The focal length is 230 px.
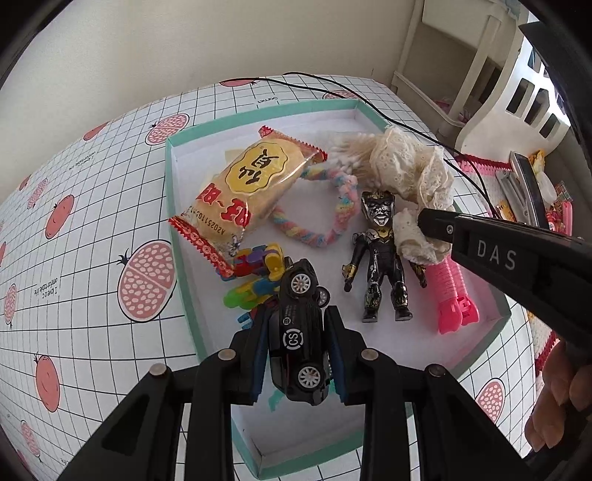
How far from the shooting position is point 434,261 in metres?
0.129

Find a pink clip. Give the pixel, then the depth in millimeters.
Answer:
(453, 296), 136 millimeters

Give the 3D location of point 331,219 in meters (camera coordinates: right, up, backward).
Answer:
(0.030, 0.028, -0.182)

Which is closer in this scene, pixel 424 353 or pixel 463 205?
pixel 424 353

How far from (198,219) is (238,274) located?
4.0 centimetres

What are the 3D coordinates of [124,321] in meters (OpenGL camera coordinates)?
(-0.137, -0.054, -0.140)

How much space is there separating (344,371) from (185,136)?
24.0cm

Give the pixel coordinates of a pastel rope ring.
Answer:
(329,211)

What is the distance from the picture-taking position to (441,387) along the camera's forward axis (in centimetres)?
5.4

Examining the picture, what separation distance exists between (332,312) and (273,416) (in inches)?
3.42

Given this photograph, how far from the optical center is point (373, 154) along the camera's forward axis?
5.99 inches

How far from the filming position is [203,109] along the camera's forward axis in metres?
0.255

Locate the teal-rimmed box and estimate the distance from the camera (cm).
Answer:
(170, 177), 17.0 cm

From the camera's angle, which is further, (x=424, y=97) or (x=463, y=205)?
(x=424, y=97)

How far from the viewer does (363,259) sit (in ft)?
0.545

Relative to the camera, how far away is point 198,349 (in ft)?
0.375

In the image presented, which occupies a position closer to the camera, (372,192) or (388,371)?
(388,371)

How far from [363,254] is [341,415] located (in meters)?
0.116

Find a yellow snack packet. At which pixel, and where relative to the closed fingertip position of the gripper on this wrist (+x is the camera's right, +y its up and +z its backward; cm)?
[246, 188], offset (-2.7, 7.1, 1.0)

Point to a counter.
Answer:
(92, 207)

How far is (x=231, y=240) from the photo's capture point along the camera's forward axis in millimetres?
123

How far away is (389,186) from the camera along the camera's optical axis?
0.497 feet
